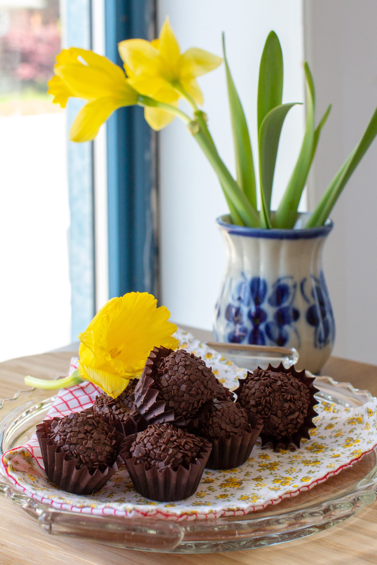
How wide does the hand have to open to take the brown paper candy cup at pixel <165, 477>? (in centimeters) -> 3.2cm
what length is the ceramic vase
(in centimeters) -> 11.5cm
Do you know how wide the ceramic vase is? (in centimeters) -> 7.4cm
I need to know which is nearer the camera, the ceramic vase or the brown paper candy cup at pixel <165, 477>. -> the brown paper candy cup
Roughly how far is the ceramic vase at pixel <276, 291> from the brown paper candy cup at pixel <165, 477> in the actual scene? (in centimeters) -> 20.3cm
